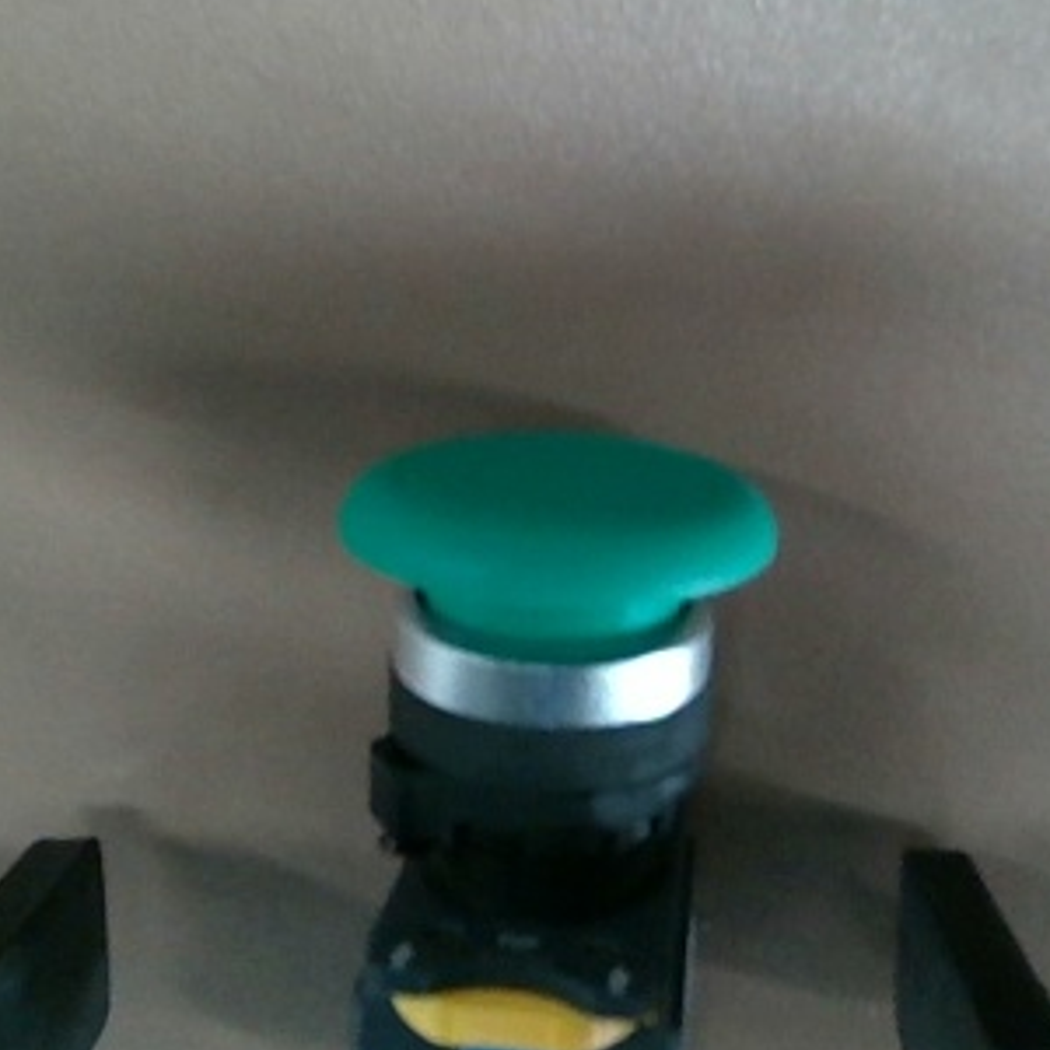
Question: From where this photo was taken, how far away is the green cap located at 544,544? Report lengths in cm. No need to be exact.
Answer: Roughly 11 cm.

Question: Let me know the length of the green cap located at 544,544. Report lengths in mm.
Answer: I make the green cap located at 544,544 about 38 mm.

